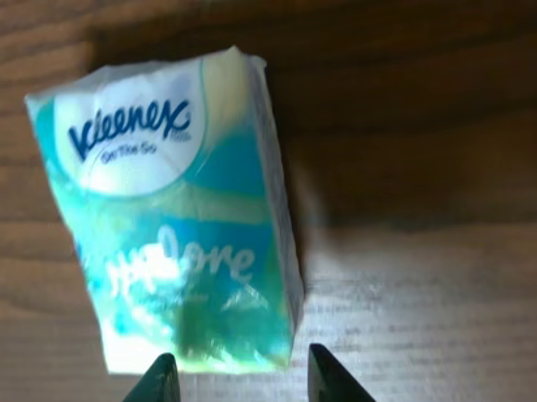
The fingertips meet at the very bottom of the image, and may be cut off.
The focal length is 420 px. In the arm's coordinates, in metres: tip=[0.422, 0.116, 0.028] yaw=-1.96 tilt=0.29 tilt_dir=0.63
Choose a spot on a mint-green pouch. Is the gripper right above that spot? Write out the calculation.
Mint-green pouch: at (155, 130)
Going straight down, the gripper lands at: (237, 372)
Error right in the image ≈ -0.017 m
Error up in the image ≈ 0.056 m
Image right, in the arm's axes = (cos(yaw), sin(yaw)) = (cos(-1.96), sin(-1.96)) = (-0.379, -0.925)
Image up, in the arm's axes = (-sin(yaw), cos(yaw)) = (0.925, -0.379)
Move = error right × image right + error up × image up = -0.017 × (-0.379, -0.925) + 0.056 × (0.925, -0.379) = (0.058, -0.005) m
New position = tip + move = (0.422, 0.116) + (0.058, -0.005) = (0.480, 0.111) m
Distance to move = √(0.058² + (-0.005)²) = 0.058 m
Lined up (within 0.02 m)? 0.058 ≥ 0.02, so no
